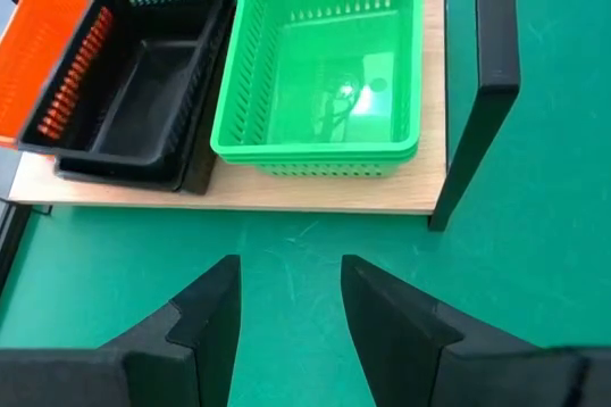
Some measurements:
> Splitting the photo down the middle, which half would be wrong to throw away if the part of the orange basket at pixel (41, 28) is needed, left or right?
left
> Does the right side of the frame lie nearer to the orange basket at pixel (41, 28) than the left side does?
no
